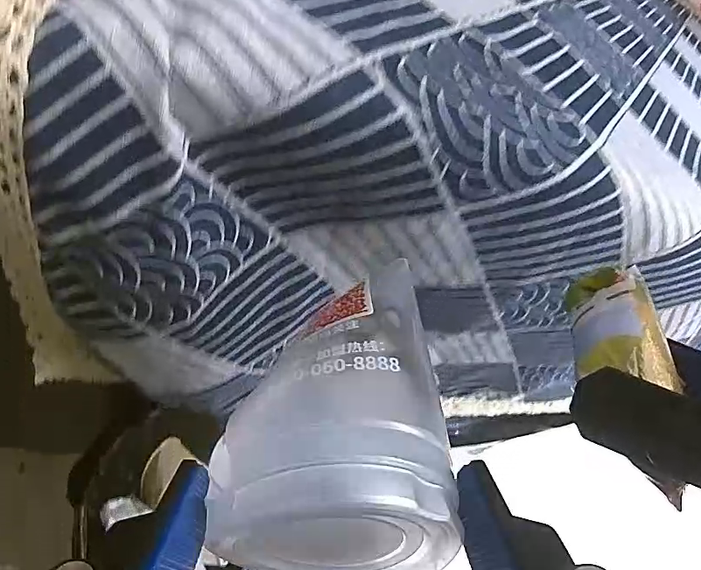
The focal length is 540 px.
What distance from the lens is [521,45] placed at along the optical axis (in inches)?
8.89

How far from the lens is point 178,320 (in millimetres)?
235

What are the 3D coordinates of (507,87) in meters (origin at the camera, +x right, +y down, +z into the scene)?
(0.061, -0.078, 0.197)

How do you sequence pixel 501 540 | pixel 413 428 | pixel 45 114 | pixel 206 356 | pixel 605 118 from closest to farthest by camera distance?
pixel 501 540, pixel 413 428, pixel 45 114, pixel 605 118, pixel 206 356

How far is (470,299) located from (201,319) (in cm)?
14.1

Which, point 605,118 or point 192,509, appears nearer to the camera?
point 192,509

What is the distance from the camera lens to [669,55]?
1.158 ft

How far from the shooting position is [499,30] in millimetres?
224

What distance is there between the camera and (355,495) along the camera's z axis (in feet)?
0.309

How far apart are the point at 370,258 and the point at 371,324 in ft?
0.416

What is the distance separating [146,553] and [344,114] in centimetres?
13.3

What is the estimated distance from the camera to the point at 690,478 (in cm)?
9.9

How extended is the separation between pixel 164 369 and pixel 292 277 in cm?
8.9

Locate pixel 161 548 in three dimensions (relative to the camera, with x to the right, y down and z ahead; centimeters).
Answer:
(-3.2, 4.4, 7.9)

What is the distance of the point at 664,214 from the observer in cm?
22.4

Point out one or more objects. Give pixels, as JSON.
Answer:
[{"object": "dark container", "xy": [132, 453]}, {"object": "clear plastic cup", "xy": [334, 444]}]

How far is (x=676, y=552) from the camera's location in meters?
1.231

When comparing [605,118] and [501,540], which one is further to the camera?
[605,118]
